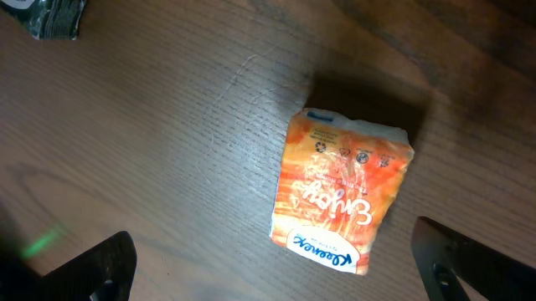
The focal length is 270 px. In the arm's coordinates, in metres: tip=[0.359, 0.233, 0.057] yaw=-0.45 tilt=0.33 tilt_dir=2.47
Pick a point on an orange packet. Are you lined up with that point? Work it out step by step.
Orange packet: at (348, 155)
Where the gripper would land: (291, 196)
Error right in the picture ≈ 0.024 m
Error up in the picture ≈ 0.025 m
Picture right, in the arm's axes = (cos(yaw), sin(yaw)) = (cos(-0.45), sin(-0.45)) = (0.900, -0.435)
Picture up, in the arm's axes = (-sin(yaw), cos(yaw)) = (0.435, 0.900)
Move = error right * picture right + error up * picture up = 0.024 * (0.900, -0.435) + 0.025 * (0.435, 0.900) = (0.032, 0.012) m
New position = tip + move = (0.359, 0.233) + (0.032, 0.012) = (0.391, 0.245) m
Distance to move = sqrt(0.032^2 + 0.012^2) = 0.034 m
Lined up (within 0.02 m)? 0.034 >= 0.02, so no
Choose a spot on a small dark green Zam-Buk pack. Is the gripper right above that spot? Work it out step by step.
Small dark green Zam-Buk pack: at (48, 17)
Where the gripper would land: (291, 196)
Error right in the picture ≈ -0.138 m
Error up in the picture ≈ 0.082 m
Picture right, in the arm's axes = (cos(yaw), sin(yaw)) = (cos(-0.45), sin(-0.45)) = (0.900, -0.435)
Picture up, in the arm's axes = (-sin(yaw), cos(yaw)) = (0.435, 0.900)
Move = error right * picture right + error up * picture up = -0.138 * (0.900, -0.435) + 0.082 * (0.435, 0.900) = (-0.089, 0.134) m
New position = tip + move = (0.359, 0.233) + (-0.089, 0.134) = (0.270, 0.367) m
Distance to move = sqrt((-0.089)^2 + 0.134^2) = 0.161 m
Lined up (within 0.02 m)? 0.161 >= 0.02, so no
